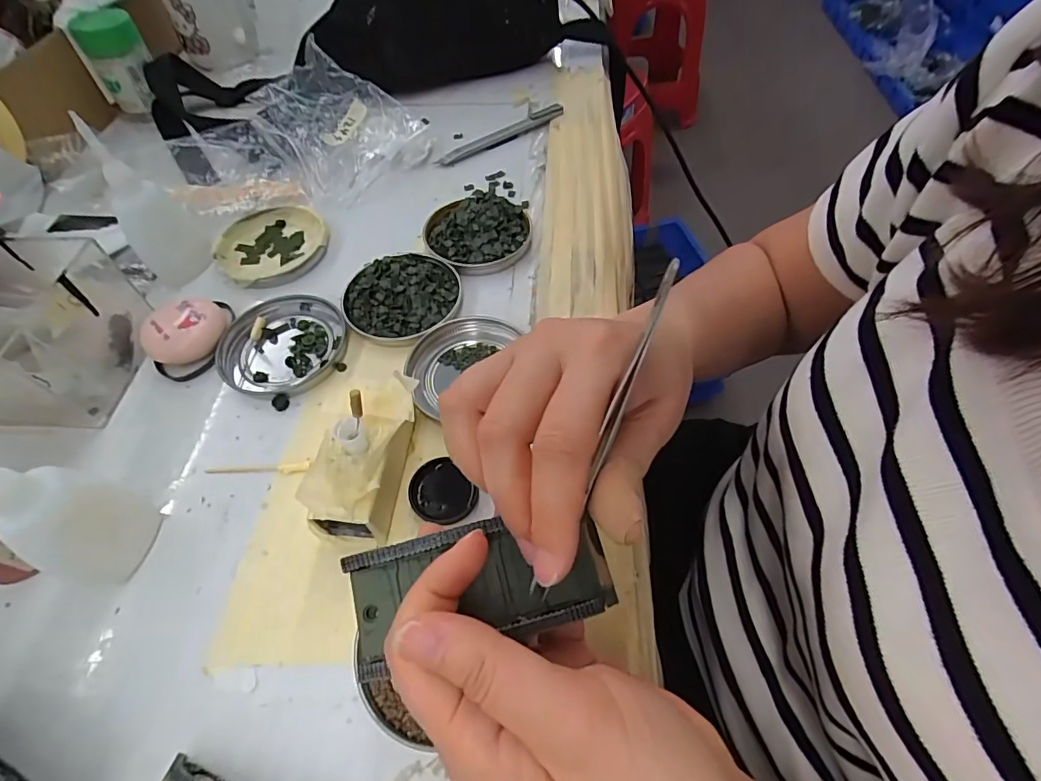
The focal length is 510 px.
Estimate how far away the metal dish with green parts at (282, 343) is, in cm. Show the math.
Opposite edges: (216, 347), (346, 347)
Real size parallel to the image plane ≈ 8.3 cm
Size in the image = 346 − 216 = 130 px
Depth = focal length × real size ÷ size in the image = 510 × 8.3 ÷ 130 = 32.6 cm
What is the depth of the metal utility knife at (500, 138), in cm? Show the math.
Opposite edges: (436, 163), (563, 107)
Real size parallel to the image plane ≈ 12.4 cm
Size in the image = √((563 − 436)² + (163 − 107)²) = 139 px
Depth = focal length × real size ÷ size in the image = 510 × 12.4 ÷ 139 = 45.5 cm
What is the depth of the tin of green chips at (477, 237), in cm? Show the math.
Opposite edges: (423, 231), (531, 231)
Real size parallel to the image plane ≈ 7.9 cm
Size in the image = 531 − 423 = 108 px
Depth = focal length × real size ÷ size in the image = 510 × 7.9 ÷ 108 = 37.3 cm
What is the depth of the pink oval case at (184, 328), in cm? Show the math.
Opposite edges: (140, 327), (227, 327)
Real size parallel to the image plane ≈ 5.6 cm
Size in the image = 227 − 140 = 87 px
Depth = focal length × real size ÷ size in the image = 510 × 5.6 ÷ 87 = 32.8 cm
